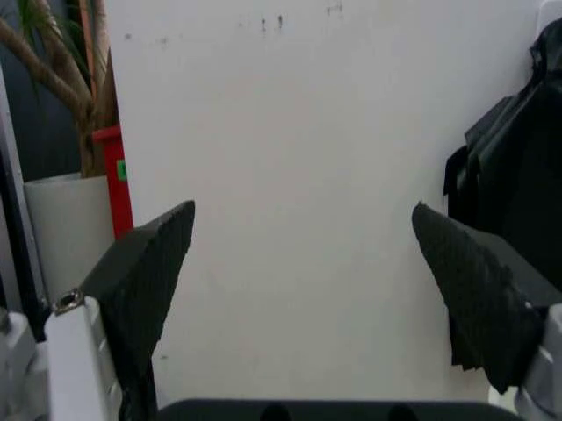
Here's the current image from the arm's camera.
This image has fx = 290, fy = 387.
<question>Quick one: the garbage bag at (517, 166) or the spot at (450, 295), which is farther out from the camera?</question>
<answer>the garbage bag at (517, 166)</answer>
<question>Is it the spot at (211, 309) or the spot at (126, 189) that's farther from the camera?</question>
<answer>the spot at (126, 189)</answer>
<question>what depth is the spot at (178, 351) at</question>
<answer>624 millimeters</answer>
<question>What's the straight distance from the garbage bag at (517, 166) over to the spot at (231, 260)?</question>
<answer>497 millimeters</answer>
<question>Estimate depth: the spot at (231, 260).</question>
<answer>576 millimeters</answer>
